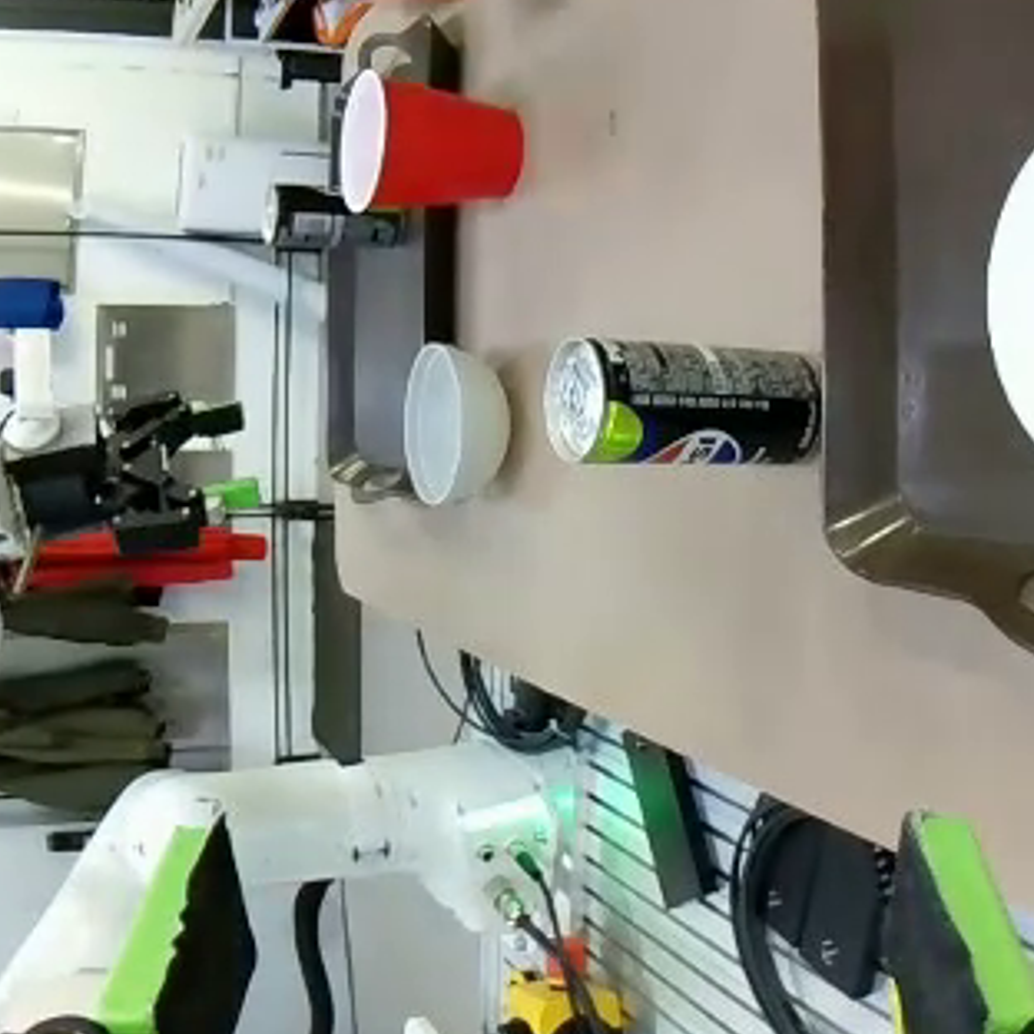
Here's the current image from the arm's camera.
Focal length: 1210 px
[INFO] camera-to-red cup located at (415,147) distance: 75.9 cm
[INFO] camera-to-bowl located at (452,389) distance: 83.1 cm
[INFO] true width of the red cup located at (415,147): 7.6 cm
